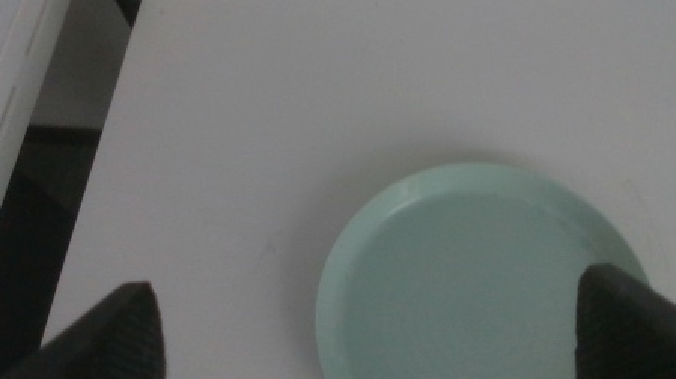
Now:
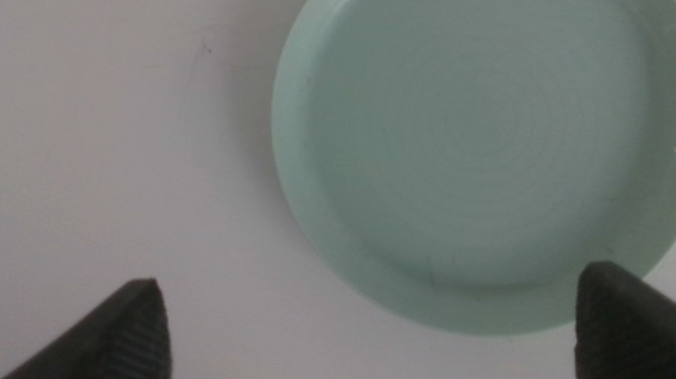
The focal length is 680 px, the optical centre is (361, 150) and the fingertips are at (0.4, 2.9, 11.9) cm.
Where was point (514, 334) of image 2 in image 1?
out of view
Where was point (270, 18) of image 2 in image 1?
[323, 230]
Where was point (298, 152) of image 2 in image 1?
[334, 332]
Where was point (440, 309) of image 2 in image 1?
out of view
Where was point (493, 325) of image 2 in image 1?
out of view
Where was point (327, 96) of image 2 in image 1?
[360, 291]
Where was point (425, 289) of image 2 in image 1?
out of view
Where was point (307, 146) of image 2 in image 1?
[341, 328]
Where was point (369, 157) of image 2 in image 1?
[389, 342]
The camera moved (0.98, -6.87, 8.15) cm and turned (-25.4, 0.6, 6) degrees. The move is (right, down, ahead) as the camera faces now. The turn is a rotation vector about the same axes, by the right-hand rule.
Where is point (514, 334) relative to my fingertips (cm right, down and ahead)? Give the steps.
Same point in image 1: out of view, so can't triangulate
Depth ≈ 28.1 cm
Right of the camera = (x - centre x) * depth / focal length = (514 - 361) * 28.1 / 680 = 6.3 cm
Down from the camera = (y - centre y) * depth / focal length = (334 - 150) * 28.1 / 680 = 7.6 cm
Offset = (right, down, depth) - fingertips = (6.3, 7.6, 28.1) - (0.4, 2.9, 11.9) = (5.9, 4.7, 16.2) cm
Between the fingers? no
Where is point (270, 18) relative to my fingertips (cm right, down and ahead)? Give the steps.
Same point in image 1: (323, 230)
Lens distortion: small
Corrected for the turn = (323, 230) rotated by (25.4, -0.6, -6) degrees = (306, -75)
Shift in y = -75 - 18 = -93 px
Pixels from centre = -75 - 150 = -225 px
Depth = (focal length * move down - pixels from centre * move ahead) / shift = (680 * (-6.87) - (-225) * 8.15) / (-93) = (-4671.6 - (-1833.75)) / (-93) = -2837.85 / (-93) = 30.5 cm
Right of the camera = (x - centre x) * depth / focal length = (270 - 361) * 30.5 / 680 = -4.1 cm
Down from the camera = (y - centre y) * depth / focal length = (18 - 150) * 30.5 / 680 = -5.9 cm
Offset = (right, down, depth) - fingertips = (-4.1, -5.9, 30.5) - (0.4, 2.9, 11.9) = (-4.5, -8.8, 18.6) cm
Between the fingers? no
